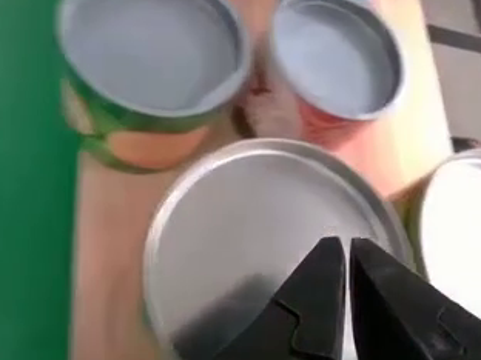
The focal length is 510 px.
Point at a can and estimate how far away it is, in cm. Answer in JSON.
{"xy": [151, 36], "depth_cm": 16.2}
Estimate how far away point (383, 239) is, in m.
0.122
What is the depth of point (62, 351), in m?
0.200
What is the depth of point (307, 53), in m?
0.198
